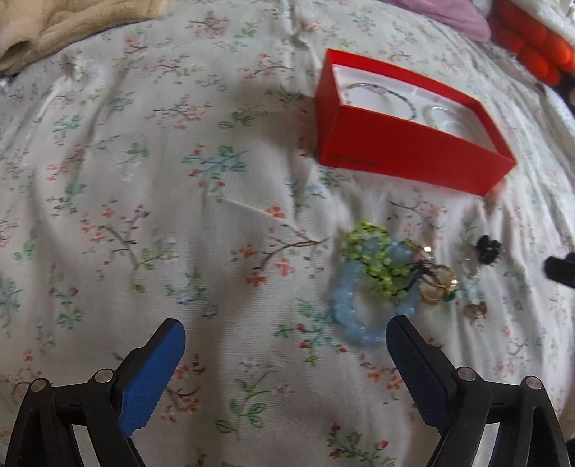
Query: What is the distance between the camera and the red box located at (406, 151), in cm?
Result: 17.3
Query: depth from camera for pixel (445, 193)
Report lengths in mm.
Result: 200
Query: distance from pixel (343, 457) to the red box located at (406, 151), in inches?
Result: 8.2
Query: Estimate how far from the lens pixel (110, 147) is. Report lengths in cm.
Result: 17.9
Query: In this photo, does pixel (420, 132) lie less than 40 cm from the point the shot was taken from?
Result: Yep
